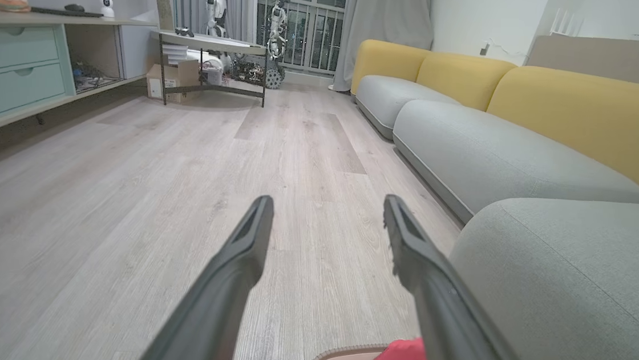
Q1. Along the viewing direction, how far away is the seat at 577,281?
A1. 41.0 centimetres

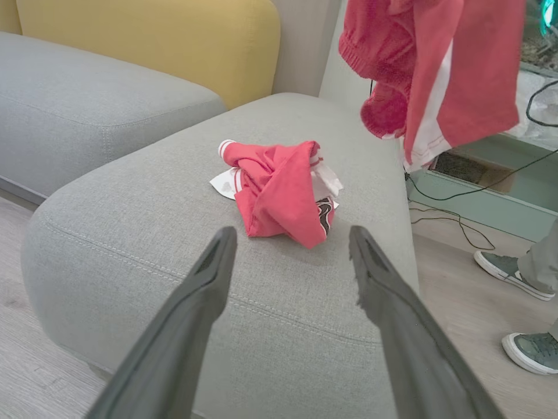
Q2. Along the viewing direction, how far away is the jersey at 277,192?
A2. 30.9 centimetres

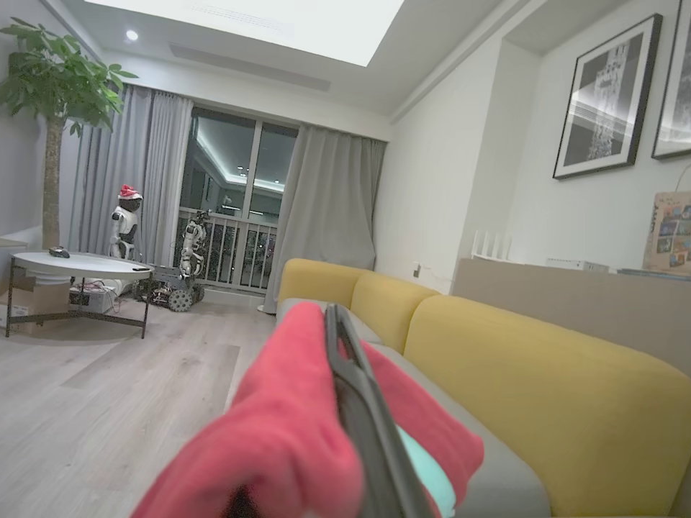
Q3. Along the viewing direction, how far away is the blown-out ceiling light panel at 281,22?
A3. 278.5 centimetres

